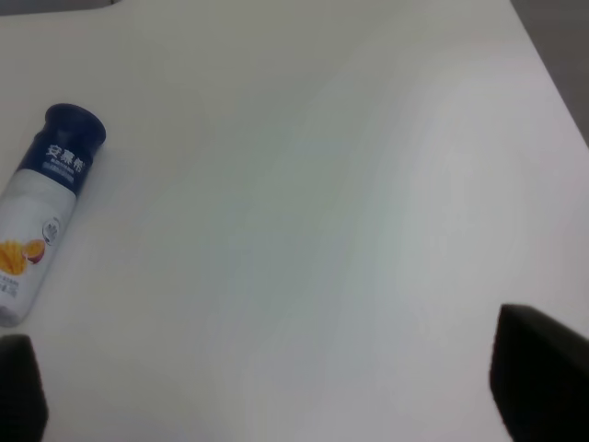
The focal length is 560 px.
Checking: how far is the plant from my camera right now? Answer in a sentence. This image doesn't seem to have a plant in it.
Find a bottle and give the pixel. (41, 215)
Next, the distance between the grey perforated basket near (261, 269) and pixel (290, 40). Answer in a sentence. I can't tell, because I don't see any grey perforated basket.
